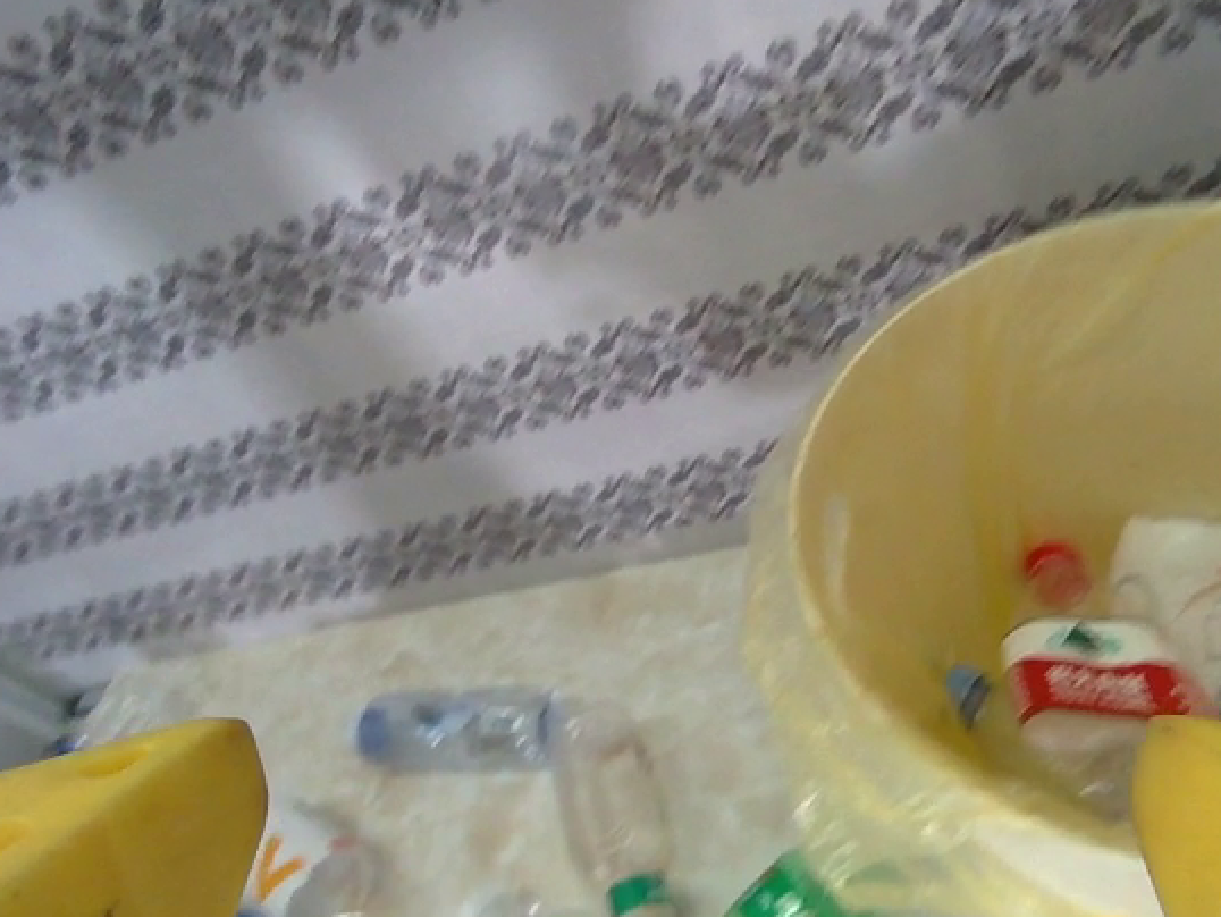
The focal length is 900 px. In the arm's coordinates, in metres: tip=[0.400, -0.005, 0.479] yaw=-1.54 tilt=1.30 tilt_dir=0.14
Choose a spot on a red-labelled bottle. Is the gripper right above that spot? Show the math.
Red-labelled bottle: at (1090, 688)
Going straight down, the gripper lands: below the image
Gap right in the image ≈ 0.069 m
Gap up in the image ≈ 0.163 m
Image right, in the arm's axes = (cos(yaw), sin(yaw)) = (cos(-1.54), sin(-1.54)) = (0.031, -1.000)
Image up, in the arm's axes = (-sin(yaw), cos(yaw)) = (1.000, 0.031)
Move = gap right * image right + gap up * image up = 0.069 * (0.031, -1.000) + 0.163 * (1.000, 0.031) = (0.165, -0.064) m
Target = tip + move = (0.400, -0.005) + (0.165, -0.064) = (0.565, -0.069) m
Distance to move = sqrt(0.165^2 + (-0.064)^2) = 0.177 m
Lined up (within 0.02 m)? 0.177 >= 0.02, so no
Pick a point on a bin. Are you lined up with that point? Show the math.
Bin: at (1033, 416)
Going straight down, the gripper lands: below the image
Gap right in the image ≈ 0.083 m
Gap up in the image ≈ 0.279 m
Image right, in the arm's axes = (cos(yaw), sin(yaw)) = (cos(-1.54), sin(-1.54)) = (0.031, -1.000)
Image up, in the arm's axes = (-sin(yaw), cos(yaw)) = (1.000, 0.031)
Move = gap right * image right + gap up * image up = 0.083 * (0.031, -1.000) + 0.279 * (1.000, 0.031) = (0.282, -0.074) m
Target = tip + move = (0.400, -0.005) + (0.282, -0.074) = (0.682, -0.079) m
Distance to move = sqrt(0.282^2 + (-0.074)^2) = 0.292 m
Lined up (within 0.02 m)? 0.292 >= 0.02, so no
